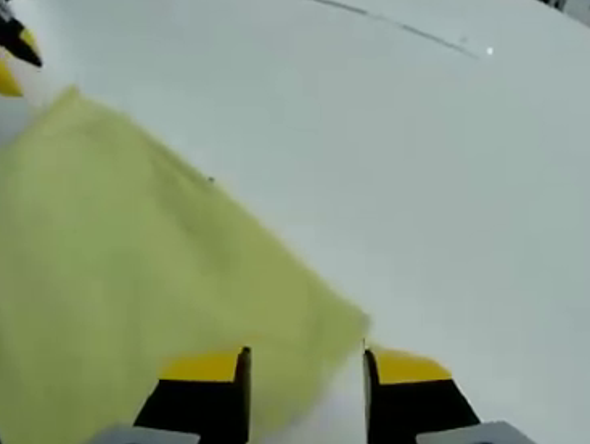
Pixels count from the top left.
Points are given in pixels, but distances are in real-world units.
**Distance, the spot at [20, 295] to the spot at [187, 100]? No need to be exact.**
Roughly 21 cm.

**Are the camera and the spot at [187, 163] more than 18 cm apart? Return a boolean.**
True

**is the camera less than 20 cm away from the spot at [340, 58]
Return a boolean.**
False

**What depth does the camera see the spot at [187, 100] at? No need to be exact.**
Roughly 28 cm.

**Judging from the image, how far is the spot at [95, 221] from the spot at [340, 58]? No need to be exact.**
Roughly 27 cm.

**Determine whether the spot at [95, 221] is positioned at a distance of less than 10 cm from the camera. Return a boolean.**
False

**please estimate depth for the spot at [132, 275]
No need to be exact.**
Roughly 18 cm.

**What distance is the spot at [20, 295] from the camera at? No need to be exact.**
Roughly 16 cm.

